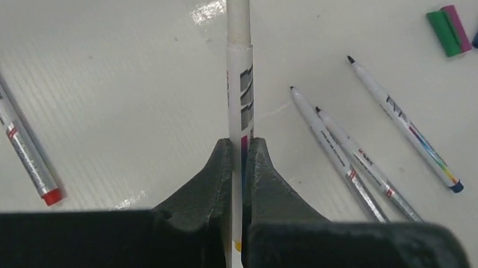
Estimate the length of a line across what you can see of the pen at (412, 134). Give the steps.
Physical size: about 13.5 cm
Edge pixels: (347, 56), (460, 191)
Apparent size = sqrt((460 - 347)^2 + (191 - 56)^2) = 176 px
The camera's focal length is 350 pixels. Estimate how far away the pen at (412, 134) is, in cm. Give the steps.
Depth = focal length * physical size / apparent size = 350 * 13.5 / 176 = 26.8 cm
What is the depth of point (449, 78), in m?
0.290
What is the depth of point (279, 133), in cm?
25.8
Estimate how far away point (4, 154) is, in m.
0.225
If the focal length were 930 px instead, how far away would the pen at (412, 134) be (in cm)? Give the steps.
Depth = focal length * physical size / apparent size = 930 * 13.5 / 176 = 71.3 cm
